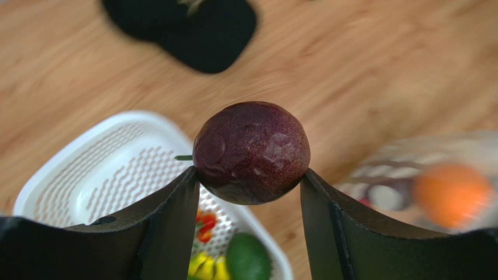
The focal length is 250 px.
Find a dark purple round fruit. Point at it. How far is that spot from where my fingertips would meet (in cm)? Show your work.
Where the fingertips would meet: pixel (251, 174), depth ≈ 14.9 cm
Dark purple round fruit: pixel (251, 152), depth ≈ 12.2 cm
Forward = object depth − fingertip depth = 12.2 − 14.9 = -2.7 cm
Right of the fingertips ≈ 0.0 cm
Down from the fingertips ≈ -1.4 cm
Distance = √(forward² + right² + down²) = √((-2.7)² + 0.0² + (-1.4)²) = 3.0 cm
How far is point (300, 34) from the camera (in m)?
0.449
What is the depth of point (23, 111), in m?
0.399
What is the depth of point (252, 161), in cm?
12.2
